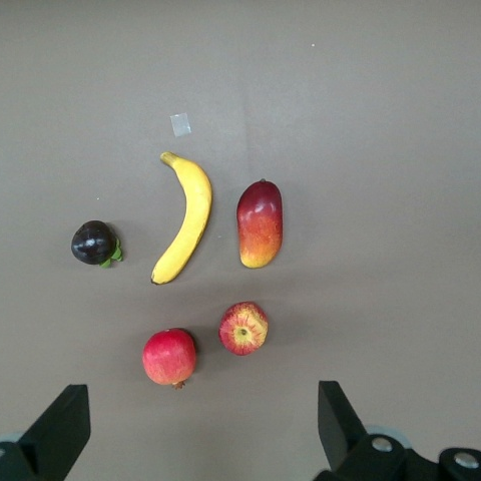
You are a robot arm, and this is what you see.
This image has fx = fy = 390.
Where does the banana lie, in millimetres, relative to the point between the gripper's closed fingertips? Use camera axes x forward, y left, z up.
[370, 39, 147]
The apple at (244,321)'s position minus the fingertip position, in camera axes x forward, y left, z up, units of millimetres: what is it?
[372, -29, -43]
